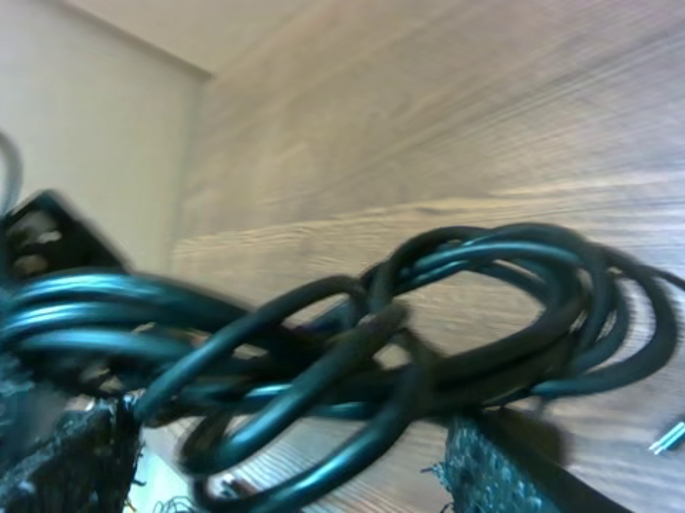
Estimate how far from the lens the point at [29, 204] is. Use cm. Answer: 17.4
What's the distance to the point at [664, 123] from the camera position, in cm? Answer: 33.1
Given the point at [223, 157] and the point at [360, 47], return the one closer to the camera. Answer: point at [360, 47]
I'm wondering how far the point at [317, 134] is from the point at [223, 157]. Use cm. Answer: 31.2
